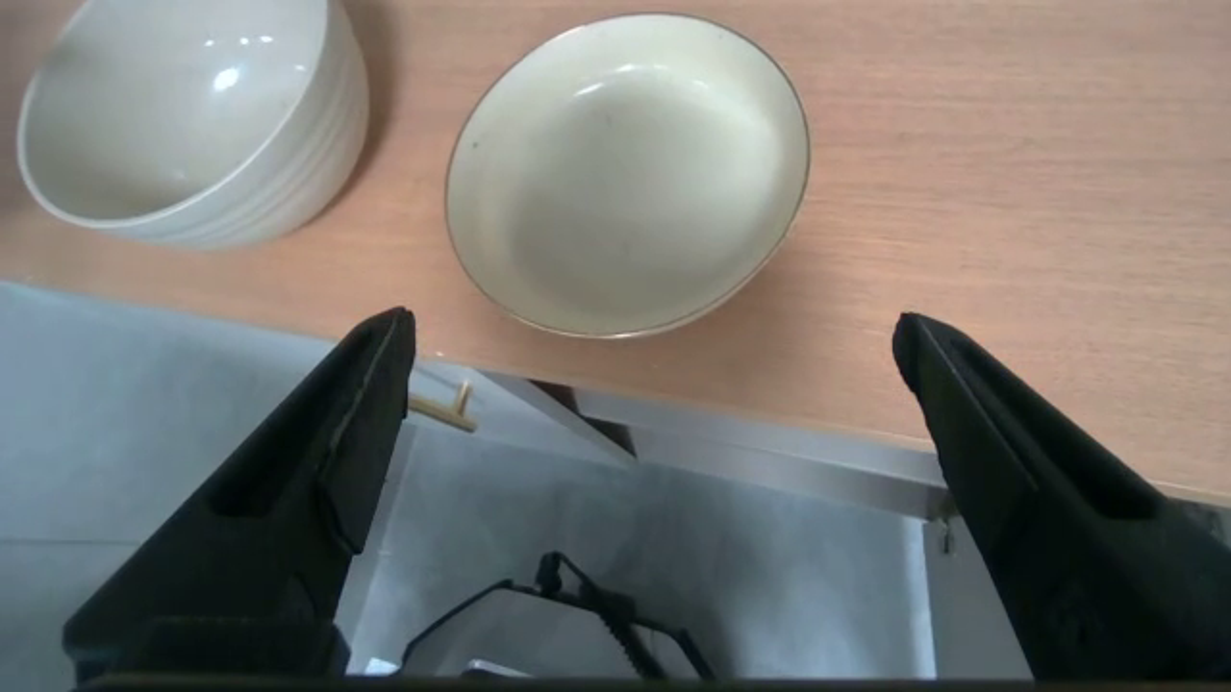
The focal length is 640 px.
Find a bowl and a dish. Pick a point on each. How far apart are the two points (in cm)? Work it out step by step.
Bowl: at (183, 116), depth ~ 30.7 cm
Dish: at (626, 164), depth ~ 28.2 cm
Difference across the image ~ 21.8 cm
Depth difference = 30.7 - 28.2 = 2.5 cm
Total distance = sqrt(difference across the image**2 + depth difference**2) = sqrt(21.8**2 + 2.5**2) = 21.9 cm
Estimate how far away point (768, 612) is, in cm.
91.0
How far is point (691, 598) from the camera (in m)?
0.941
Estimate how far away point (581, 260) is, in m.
0.267
